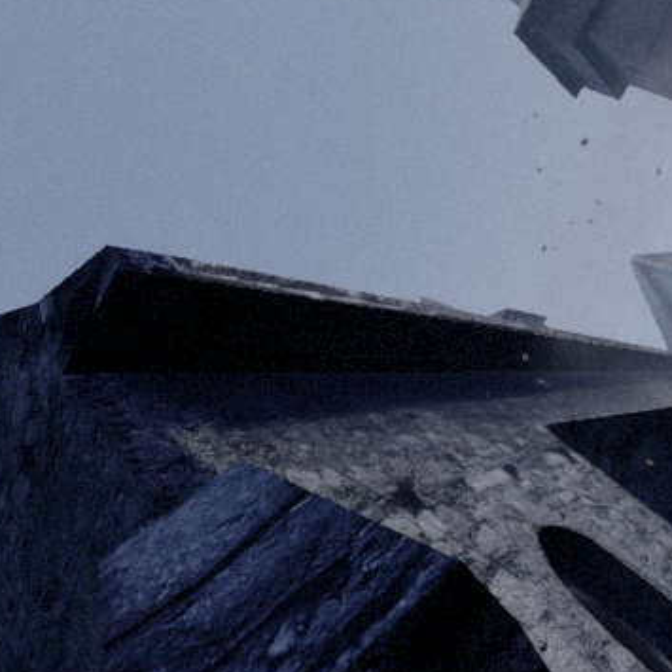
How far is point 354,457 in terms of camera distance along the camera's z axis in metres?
3.56

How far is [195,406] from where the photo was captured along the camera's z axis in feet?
10.8

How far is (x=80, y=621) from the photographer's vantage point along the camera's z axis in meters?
2.88

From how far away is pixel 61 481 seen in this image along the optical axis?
302 centimetres

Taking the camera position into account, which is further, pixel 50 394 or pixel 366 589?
pixel 50 394

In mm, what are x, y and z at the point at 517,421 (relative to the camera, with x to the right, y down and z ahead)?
(1660, 798, 5431)

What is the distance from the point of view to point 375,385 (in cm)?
470

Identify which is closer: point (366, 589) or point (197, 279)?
point (366, 589)

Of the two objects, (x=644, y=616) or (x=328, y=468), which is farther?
(x=644, y=616)

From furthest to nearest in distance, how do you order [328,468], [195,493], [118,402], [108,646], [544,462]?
1. [544,462]
2. [328,468]
3. [118,402]
4. [195,493]
5. [108,646]

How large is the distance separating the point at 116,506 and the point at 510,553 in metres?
2.14

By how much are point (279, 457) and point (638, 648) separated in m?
2.61

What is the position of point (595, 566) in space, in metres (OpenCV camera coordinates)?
(1.76, 1.57, 3.94)

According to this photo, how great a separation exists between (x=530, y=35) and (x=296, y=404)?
53.5 feet

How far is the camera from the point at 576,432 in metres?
5.41

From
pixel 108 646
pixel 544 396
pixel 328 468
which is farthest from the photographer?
pixel 544 396

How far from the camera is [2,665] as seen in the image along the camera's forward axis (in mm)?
3518

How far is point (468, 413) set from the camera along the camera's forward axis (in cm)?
505

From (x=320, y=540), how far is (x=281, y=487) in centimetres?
54

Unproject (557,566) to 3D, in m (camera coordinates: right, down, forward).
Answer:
(1.53, 1.61, 4.04)

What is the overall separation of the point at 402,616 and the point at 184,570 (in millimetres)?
958

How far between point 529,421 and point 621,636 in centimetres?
221

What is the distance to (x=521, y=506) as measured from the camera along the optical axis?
394 centimetres
